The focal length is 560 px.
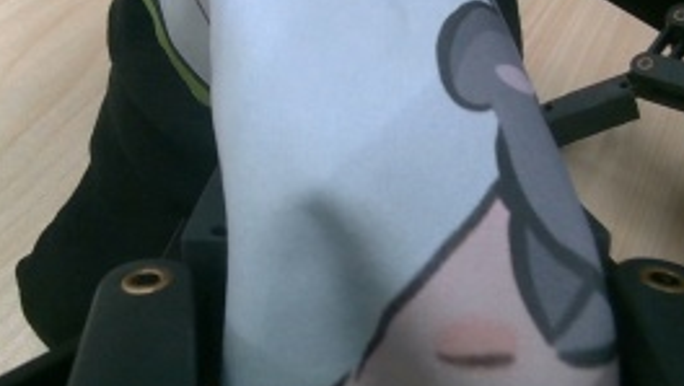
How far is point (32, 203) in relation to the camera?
0.173 m

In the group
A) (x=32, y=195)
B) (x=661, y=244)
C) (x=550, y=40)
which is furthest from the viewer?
(x=550, y=40)

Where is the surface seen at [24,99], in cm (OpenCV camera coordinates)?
(-11.1, -3.2, 18.9)

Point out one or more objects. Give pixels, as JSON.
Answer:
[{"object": "cloth", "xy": [353, 128]}]

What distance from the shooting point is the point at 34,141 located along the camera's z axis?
0.600ft

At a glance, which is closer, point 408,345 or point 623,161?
point 408,345

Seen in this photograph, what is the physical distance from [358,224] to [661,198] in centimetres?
22.1

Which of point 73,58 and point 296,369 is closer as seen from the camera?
point 296,369

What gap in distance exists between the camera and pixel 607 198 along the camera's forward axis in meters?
0.232

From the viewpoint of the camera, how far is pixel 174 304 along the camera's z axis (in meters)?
0.069

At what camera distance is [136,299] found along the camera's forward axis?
70 millimetres

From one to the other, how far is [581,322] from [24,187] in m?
0.170

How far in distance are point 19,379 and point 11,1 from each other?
7.49 inches

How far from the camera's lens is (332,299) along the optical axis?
63 mm

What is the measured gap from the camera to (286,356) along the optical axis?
64mm

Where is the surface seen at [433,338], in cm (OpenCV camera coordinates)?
(1.0, 1.5, 6.1)

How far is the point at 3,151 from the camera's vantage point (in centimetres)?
17.9
